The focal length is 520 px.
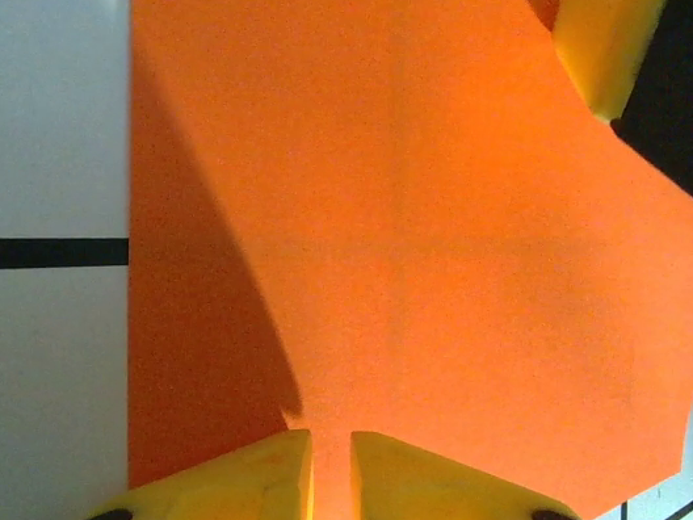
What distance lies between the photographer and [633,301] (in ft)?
0.531

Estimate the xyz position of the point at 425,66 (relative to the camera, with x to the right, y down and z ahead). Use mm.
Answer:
(16, -39, 104)

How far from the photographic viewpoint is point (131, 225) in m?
0.074

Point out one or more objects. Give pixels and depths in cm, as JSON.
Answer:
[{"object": "orange sheet", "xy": [429, 212], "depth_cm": 10.8}]

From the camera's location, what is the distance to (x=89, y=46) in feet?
0.231

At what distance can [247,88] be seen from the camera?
83 mm

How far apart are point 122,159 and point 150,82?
1.2 centimetres

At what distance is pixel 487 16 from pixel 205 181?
0.074m

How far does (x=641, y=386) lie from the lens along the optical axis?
0.169m

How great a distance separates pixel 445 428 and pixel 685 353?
0.119 meters

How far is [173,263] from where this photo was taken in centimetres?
7.8

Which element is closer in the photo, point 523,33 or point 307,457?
point 307,457

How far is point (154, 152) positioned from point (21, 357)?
1.33 inches

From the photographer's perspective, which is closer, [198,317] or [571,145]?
[198,317]

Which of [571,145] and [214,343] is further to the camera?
[571,145]

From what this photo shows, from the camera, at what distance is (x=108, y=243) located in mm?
73

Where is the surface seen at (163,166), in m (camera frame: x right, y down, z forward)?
(-0.027, -0.014, 0.076)

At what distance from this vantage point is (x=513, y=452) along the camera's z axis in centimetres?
13.3
